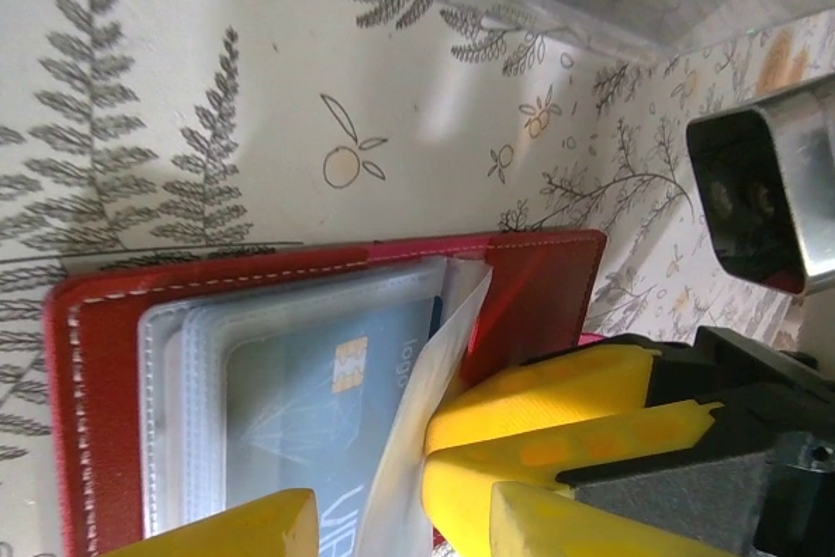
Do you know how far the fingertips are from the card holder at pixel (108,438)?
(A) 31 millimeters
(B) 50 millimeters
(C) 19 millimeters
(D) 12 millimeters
B
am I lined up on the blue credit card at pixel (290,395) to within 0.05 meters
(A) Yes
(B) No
A
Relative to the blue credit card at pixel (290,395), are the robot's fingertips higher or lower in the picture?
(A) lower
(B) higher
A
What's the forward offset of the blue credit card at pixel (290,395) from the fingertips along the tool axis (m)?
0.017 meters
